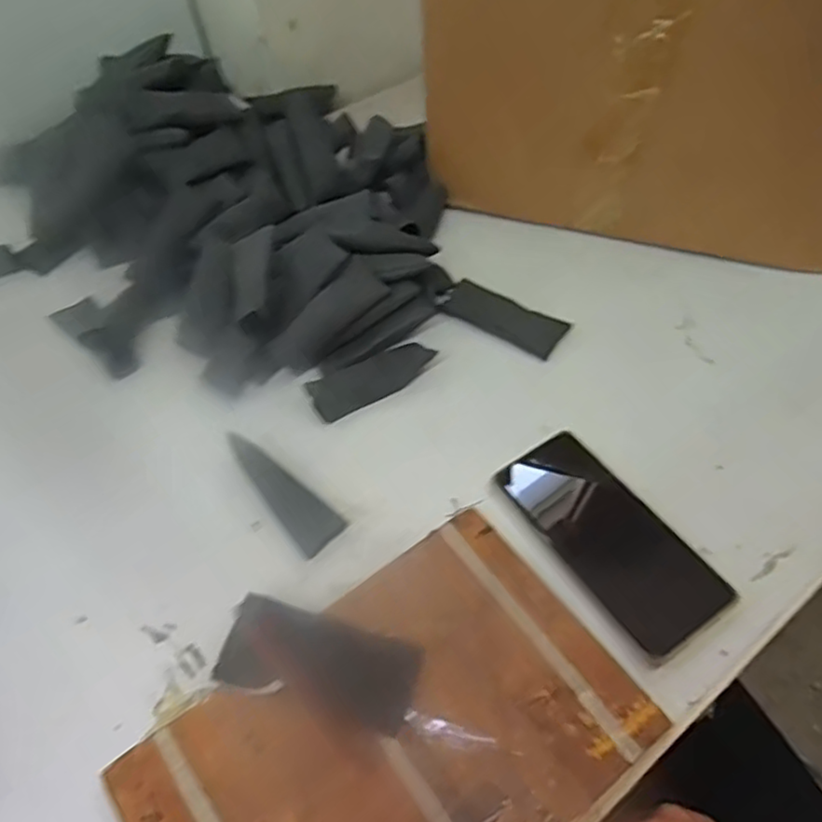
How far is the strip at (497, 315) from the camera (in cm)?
58.2
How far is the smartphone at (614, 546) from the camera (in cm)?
45.0
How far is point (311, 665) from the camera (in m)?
0.397
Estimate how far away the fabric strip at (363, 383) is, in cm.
54.0
